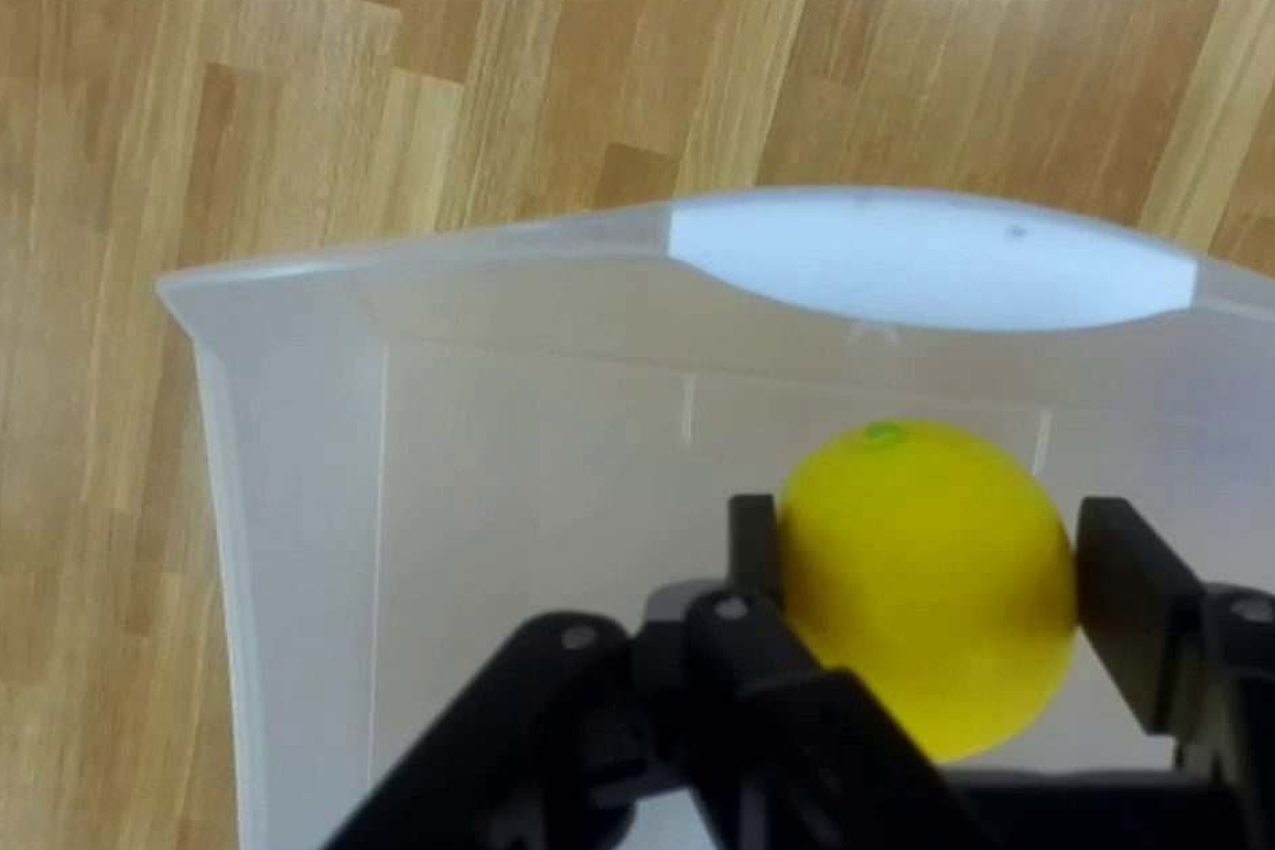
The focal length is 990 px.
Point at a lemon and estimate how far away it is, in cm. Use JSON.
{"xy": [925, 555], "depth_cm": 15.3}
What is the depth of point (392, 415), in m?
0.230
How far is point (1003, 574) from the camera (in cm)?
15.4
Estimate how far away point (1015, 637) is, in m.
0.154
